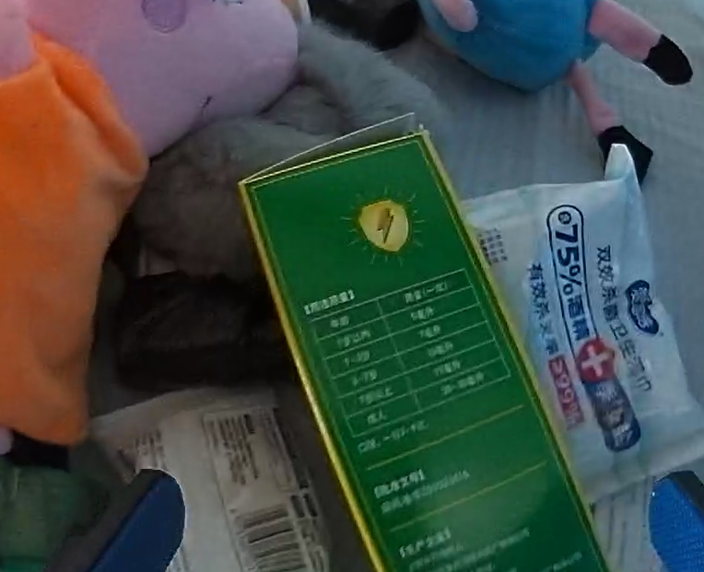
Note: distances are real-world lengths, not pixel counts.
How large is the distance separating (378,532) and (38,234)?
0.354 feet

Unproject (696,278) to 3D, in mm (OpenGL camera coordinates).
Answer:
(156, 5, -226)

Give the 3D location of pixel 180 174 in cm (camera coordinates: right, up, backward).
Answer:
(-5.5, 3.6, -17.4)

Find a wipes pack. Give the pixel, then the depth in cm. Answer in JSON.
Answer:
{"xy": [604, 326], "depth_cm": 16.5}

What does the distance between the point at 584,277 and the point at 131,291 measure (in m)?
0.153

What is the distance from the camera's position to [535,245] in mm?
160

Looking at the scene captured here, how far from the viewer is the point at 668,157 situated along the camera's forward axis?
10.47 inches

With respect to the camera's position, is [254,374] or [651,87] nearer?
[254,374]

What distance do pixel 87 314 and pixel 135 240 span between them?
50mm

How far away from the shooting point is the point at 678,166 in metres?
0.262

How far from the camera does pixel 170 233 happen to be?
185 mm

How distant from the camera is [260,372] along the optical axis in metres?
0.192

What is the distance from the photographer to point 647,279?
167 mm

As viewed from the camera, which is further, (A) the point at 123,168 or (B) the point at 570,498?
(A) the point at 123,168

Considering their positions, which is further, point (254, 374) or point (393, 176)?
point (254, 374)

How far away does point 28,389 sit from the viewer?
0.133m

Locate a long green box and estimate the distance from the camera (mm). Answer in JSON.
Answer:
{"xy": [420, 418], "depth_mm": 127}

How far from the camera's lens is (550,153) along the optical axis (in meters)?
0.262

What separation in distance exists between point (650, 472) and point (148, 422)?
16.6 centimetres
